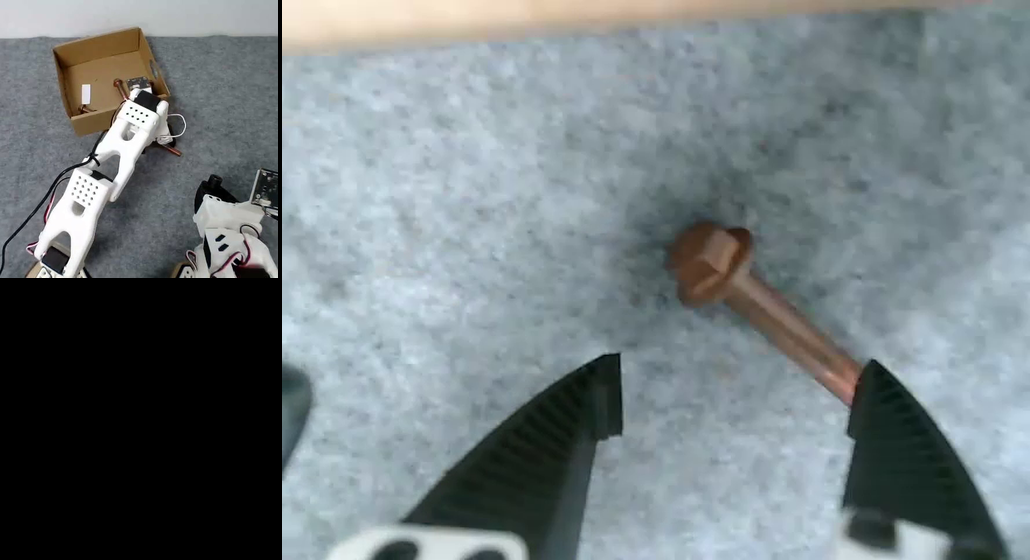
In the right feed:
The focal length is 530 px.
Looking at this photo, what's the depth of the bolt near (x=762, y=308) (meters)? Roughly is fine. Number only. 0.12
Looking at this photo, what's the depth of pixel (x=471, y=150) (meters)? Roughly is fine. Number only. 0.11
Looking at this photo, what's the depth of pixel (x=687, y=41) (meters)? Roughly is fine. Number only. 0.11
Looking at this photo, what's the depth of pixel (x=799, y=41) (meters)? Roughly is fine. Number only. 0.11
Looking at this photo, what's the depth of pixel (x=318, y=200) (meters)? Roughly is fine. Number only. 0.12
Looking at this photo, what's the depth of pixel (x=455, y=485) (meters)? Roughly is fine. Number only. 0.09
